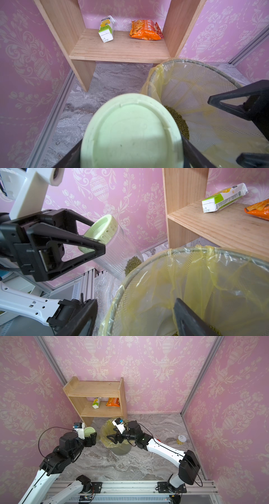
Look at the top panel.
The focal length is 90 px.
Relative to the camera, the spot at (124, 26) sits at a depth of 0.518 m.
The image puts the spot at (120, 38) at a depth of 0.419 m.
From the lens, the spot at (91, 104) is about 0.459 m away.
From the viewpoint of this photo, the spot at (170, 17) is 0.378 m away.
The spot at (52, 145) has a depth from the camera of 0.351 m.
